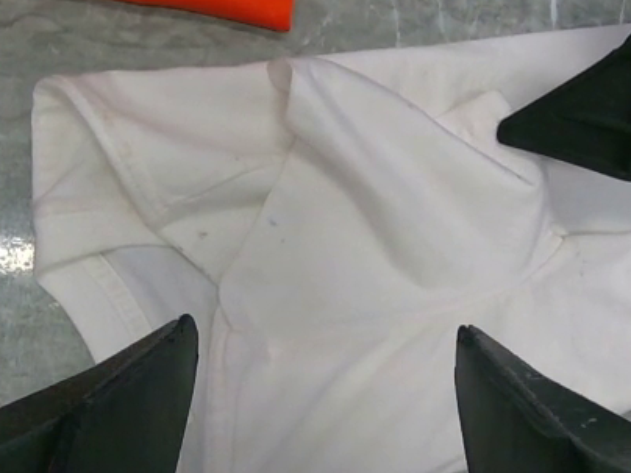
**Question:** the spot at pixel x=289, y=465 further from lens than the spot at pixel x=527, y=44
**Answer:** Nope

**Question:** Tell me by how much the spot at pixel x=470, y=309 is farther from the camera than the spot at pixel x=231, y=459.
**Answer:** About 4.8cm

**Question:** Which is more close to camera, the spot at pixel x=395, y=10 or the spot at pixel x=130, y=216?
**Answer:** The spot at pixel x=130, y=216

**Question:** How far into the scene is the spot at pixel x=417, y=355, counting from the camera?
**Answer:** About 33.3cm

